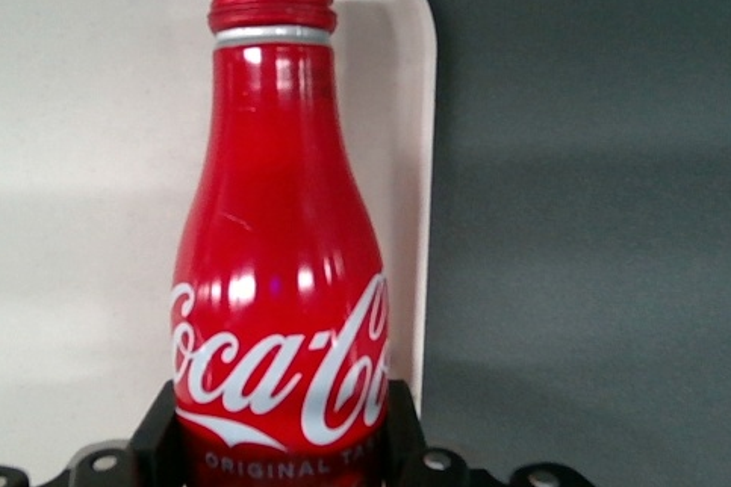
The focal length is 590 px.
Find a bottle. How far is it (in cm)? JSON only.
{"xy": [280, 307], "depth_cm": 11.0}
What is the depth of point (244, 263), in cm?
11.1
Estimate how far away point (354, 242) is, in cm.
11.8
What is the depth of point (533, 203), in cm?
17.8
